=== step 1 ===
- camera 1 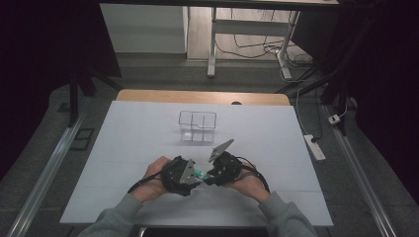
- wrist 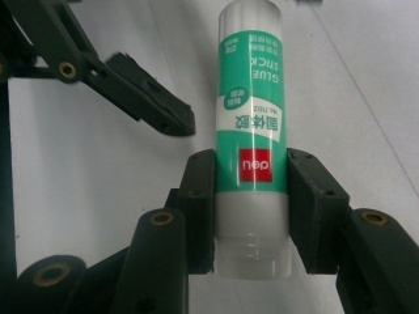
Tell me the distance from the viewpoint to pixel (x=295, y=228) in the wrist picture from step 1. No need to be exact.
0.08 metres
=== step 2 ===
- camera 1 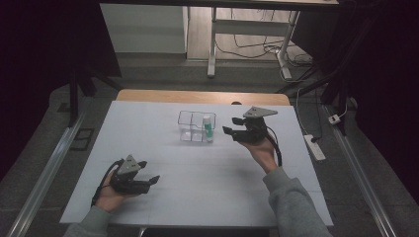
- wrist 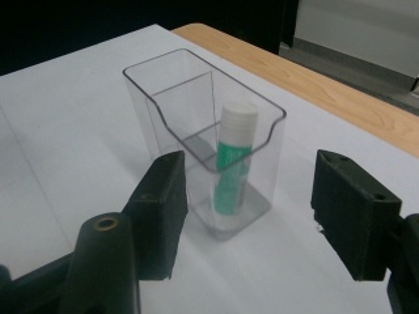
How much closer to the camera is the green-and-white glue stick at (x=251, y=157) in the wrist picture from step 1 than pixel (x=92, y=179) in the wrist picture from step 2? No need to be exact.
0.21 metres
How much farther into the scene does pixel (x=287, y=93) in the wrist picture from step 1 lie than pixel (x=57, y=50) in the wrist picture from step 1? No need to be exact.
0.06 metres
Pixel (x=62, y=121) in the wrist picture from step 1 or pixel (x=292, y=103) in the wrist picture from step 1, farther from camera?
Pixel (x=62, y=121) in the wrist picture from step 1
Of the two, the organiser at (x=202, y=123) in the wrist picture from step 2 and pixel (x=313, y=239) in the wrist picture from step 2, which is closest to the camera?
Pixel (x=313, y=239) in the wrist picture from step 2
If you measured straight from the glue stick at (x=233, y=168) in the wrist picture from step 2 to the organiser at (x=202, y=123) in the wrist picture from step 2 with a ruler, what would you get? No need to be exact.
0.10 metres
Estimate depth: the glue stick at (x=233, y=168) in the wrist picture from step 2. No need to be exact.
0.17 metres
